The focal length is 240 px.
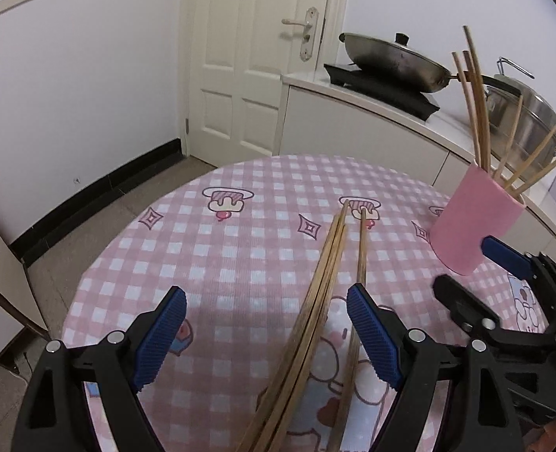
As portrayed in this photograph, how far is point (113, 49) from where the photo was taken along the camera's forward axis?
768mm

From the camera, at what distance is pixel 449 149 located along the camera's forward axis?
0.377m

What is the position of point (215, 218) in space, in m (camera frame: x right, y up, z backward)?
(-0.059, 0.007, -0.223)

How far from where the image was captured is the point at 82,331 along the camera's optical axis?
120 mm

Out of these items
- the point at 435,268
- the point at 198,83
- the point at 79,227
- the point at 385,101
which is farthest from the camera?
the point at 198,83

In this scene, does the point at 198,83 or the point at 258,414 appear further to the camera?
the point at 198,83

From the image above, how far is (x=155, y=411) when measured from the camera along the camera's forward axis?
99 millimetres

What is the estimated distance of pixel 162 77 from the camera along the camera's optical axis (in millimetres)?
1137

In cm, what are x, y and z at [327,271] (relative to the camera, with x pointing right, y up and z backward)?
(4.1, -3.7, -19.3)

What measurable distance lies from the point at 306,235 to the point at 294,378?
5.11 inches

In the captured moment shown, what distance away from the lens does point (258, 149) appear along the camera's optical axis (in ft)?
4.151

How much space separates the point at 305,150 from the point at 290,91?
0.149 metres

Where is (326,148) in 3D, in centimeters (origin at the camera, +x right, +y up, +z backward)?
(11.3, 17.7, -53.0)

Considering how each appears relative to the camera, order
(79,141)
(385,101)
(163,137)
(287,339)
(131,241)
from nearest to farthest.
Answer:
1. (287,339)
2. (131,241)
3. (385,101)
4. (79,141)
5. (163,137)

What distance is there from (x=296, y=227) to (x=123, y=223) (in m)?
1.188

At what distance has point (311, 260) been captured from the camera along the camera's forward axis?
20.4 cm

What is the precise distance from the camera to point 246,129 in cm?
122.7

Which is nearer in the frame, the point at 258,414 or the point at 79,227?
the point at 258,414

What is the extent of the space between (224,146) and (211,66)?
0.490 m

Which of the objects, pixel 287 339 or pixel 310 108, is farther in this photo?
pixel 310 108

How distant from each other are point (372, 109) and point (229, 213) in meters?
0.377

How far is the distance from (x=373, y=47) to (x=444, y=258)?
0.495 metres

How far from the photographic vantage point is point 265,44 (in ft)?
2.884
